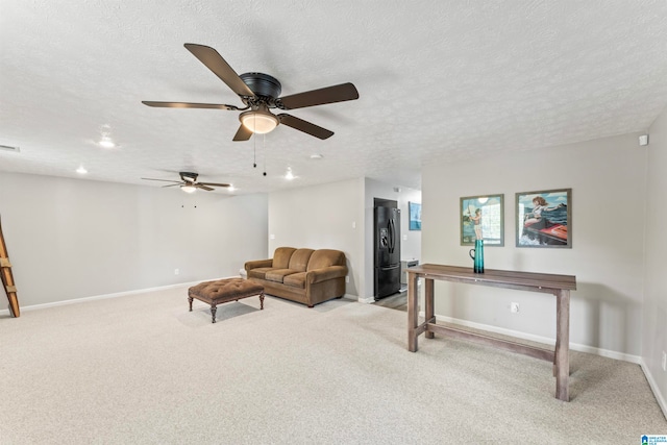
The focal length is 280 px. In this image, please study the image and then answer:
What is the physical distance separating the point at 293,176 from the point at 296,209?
144 centimetres

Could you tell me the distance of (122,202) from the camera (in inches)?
233

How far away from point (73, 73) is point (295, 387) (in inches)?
110

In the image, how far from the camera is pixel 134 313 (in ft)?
15.2

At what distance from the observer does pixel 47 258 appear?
509 cm

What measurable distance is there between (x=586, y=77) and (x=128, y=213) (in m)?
7.33

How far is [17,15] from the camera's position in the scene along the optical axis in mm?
1300

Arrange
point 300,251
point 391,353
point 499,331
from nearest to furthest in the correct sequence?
1. point 391,353
2. point 499,331
3. point 300,251

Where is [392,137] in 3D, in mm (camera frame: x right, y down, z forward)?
(634, -920, 3049)

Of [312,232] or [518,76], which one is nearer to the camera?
[518,76]

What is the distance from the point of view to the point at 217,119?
8.36 feet

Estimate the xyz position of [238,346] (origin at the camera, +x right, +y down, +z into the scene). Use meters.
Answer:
(-1.11, 1.45, 3.30)

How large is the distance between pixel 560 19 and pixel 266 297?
550 cm

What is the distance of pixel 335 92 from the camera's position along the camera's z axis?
1.61 m

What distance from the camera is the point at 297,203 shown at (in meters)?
6.51

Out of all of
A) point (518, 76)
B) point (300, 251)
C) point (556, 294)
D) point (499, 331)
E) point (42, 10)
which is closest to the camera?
point (42, 10)

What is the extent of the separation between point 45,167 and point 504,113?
6271mm

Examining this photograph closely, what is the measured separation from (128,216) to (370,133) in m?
5.69

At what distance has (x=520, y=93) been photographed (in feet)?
6.78

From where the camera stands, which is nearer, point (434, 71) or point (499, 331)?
point (434, 71)

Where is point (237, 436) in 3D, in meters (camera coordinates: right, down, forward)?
(-0.65, 1.43, 1.90)

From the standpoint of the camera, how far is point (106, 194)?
5.73 meters

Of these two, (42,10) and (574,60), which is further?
(574,60)
